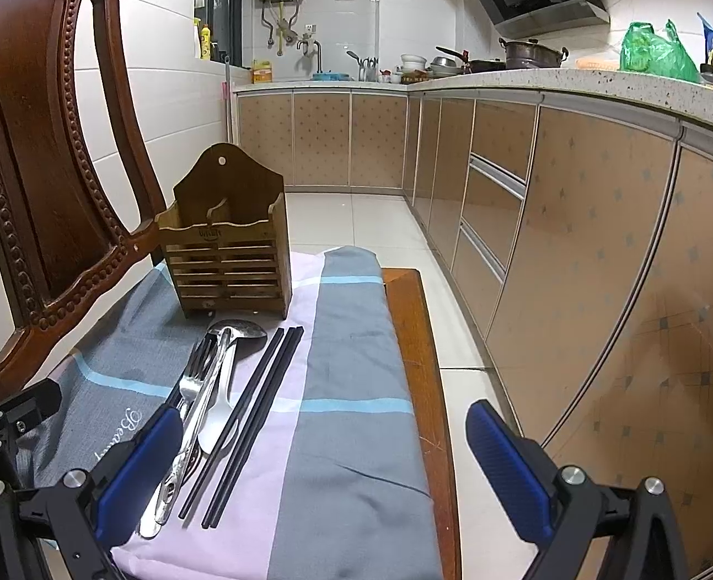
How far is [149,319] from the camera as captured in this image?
1.282ft

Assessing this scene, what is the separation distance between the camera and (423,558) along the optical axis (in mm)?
169

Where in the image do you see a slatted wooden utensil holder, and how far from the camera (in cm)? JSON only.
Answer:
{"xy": [228, 266], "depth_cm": 36.2}

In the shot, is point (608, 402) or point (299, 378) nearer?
point (299, 378)

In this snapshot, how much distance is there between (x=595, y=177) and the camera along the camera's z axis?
45.9 centimetres

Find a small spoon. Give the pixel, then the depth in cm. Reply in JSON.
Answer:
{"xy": [213, 423], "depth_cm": 25.9}

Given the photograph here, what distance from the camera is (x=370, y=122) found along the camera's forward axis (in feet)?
6.78

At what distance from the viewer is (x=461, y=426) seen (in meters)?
0.77

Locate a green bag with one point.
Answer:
(654, 54)

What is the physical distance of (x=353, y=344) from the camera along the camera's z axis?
0.36 metres

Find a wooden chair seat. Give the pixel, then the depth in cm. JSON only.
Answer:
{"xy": [423, 368], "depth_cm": 34.2}

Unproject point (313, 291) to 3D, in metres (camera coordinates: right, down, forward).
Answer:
(-0.056, 0.002, 0.441)

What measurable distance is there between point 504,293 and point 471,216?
34.2 cm

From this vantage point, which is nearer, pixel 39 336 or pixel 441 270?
pixel 39 336

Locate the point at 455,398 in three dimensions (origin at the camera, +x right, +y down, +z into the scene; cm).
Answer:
(26.7, 28.3, 84.7)

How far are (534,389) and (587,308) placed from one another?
24.7cm

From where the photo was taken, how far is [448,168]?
4.235ft

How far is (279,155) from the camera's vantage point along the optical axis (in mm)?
2181

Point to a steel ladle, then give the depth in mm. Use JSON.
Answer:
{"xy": [245, 329], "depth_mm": 348}

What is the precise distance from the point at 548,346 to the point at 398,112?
190.8 cm

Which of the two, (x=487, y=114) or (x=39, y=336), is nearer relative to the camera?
(x=39, y=336)

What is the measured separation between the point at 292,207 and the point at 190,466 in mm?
1969
